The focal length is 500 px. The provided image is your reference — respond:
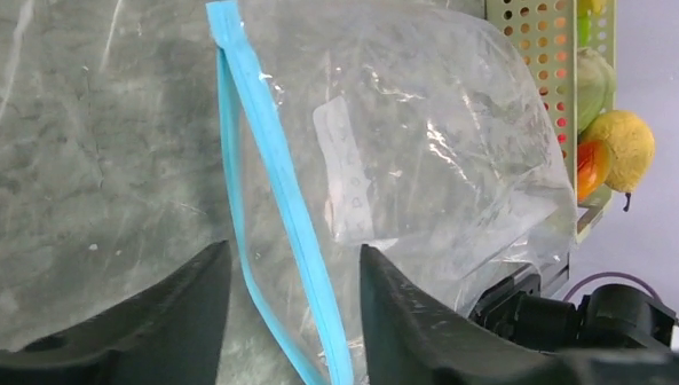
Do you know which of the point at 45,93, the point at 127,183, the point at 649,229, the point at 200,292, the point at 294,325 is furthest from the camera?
the point at 649,229

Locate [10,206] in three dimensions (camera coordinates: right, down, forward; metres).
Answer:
(-0.112, 0.005, 0.162)

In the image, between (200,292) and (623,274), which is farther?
(623,274)

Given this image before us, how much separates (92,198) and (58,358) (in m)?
0.137

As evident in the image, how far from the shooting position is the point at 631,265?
29.85 inches

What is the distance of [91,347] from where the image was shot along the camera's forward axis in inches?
2.76

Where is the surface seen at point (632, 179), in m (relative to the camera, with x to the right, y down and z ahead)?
(0.273, -0.012, 0.471)

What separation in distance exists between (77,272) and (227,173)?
78 millimetres

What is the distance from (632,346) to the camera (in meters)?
0.472

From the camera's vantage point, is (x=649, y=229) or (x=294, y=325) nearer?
(x=294, y=325)

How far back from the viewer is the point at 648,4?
713 millimetres

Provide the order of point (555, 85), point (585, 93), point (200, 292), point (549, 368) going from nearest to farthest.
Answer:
point (549, 368), point (200, 292), point (555, 85), point (585, 93)

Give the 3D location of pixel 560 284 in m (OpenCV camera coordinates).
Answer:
(0.344, 0.144, 0.786)

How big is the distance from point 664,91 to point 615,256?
0.249 meters

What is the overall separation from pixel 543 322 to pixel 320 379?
350 mm

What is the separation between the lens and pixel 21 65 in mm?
163

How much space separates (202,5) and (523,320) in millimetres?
478

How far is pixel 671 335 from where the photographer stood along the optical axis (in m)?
0.489

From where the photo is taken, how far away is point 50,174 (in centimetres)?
17.2

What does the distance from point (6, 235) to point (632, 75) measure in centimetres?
80.5

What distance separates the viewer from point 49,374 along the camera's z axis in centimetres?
4.5

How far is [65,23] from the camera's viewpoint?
174mm

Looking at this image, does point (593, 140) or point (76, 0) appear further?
point (593, 140)
